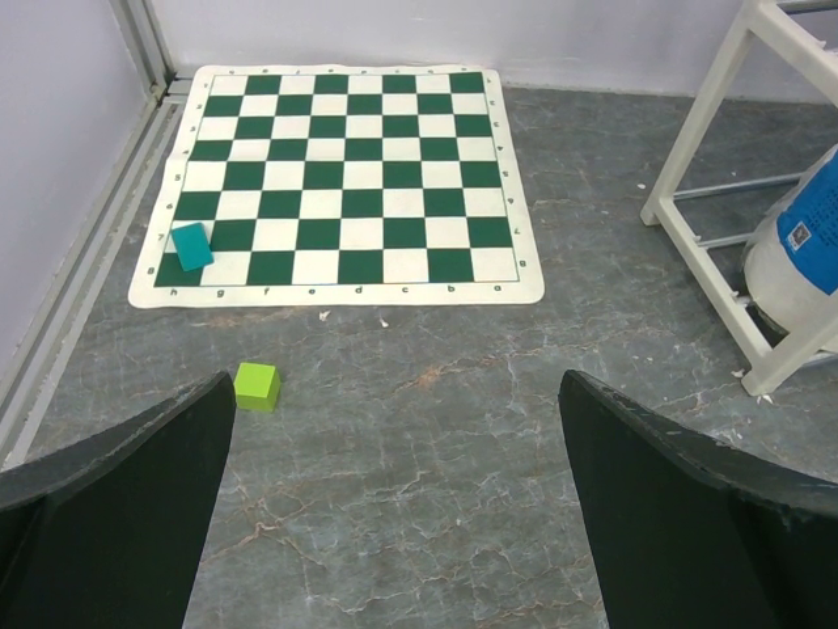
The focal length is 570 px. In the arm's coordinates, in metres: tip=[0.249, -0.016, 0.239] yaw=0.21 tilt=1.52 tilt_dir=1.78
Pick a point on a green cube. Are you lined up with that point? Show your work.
Green cube: at (258, 376)
Where the gripper would land, going straight down: (398, 579)
Gap right in the picture ≈ -0.095 m
Gap up in the picture ≈ 0.121 m
Picture right, in the arm's axes = (cos(yaw), sin(yaw)) = (cos(0.21), sin(0.21)) = (0.978, 0.208)
Picture up, in the arm's axes = (-sin(yaw), cos(yaw)) = (-0.208, 0.978)
Move = gap right × picture right + gap up × picture up = -0.095 × (0.978, 0.208) + 0.121 × (-0.208, 0.978) = (-0.118, 0.099) m
New position = tip + move = (0.249, -0.016) + (-0.118, 0.099) = (0.131, 0.083) m
Length of the move = √((-0.118)² + 0.099²) = 0.154 m
Lined up (within 0.02 m)? 0.154 ≥ 0.02, so no
